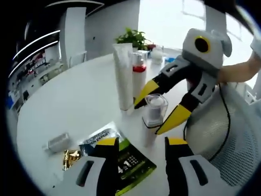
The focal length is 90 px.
[request] Tell me the distance from the viewpoint to the tall white tube at pixel [122, 77].
A) 11.0 centimetres
B) 16.2 centimetres
C) 23.8 centimetres
D) 34.9 centimetres
[reply] B)
[request] Tell me the distance from the viewpoint to the potted plant at pixel [131, 39].
A) 74.7 centimetres
B) 157.5 centimetres
[reply] A)
[request] Tell me the distance from the viewpoint to the round white table at pixel [77, 102].
A) 28.0 centimetres
B) 48.1 centimetres
[reply] A)
[request] Tell me the distance from the viewpoint to the spot at pixel [110, 61].
A) 78.2 centimetres
B) 264.2 centimetres
C) 143.7 centimetres
[reply] A)
[request] Tell me the distance from the viewpoint to the spot at pixel [104, 136].
A) 18.4 centimetres
B) 25.8 centimetres
[reply] A)
